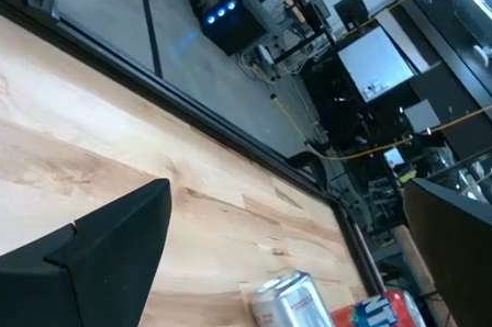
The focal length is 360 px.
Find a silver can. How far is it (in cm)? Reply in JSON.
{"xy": [288, 305], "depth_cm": 32.6}
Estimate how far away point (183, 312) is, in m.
0.268
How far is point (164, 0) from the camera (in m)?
2.378
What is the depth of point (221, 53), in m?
2.813
